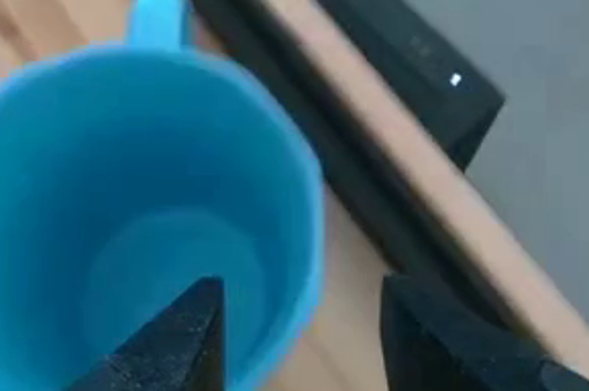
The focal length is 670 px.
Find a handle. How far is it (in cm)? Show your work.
Position in the image: (159, 13)
Opposite edges: (131, 18), (188, 18)
Size in the image = 188 - 131 = 57 px
Actual size ~ 1.5 cm
Depth = focal length * actual size / size in the image = 670 * 1.5 / 57 = 17.6 cm
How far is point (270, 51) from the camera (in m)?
0.255
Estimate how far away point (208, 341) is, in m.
0.082
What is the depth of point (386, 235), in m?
0.231
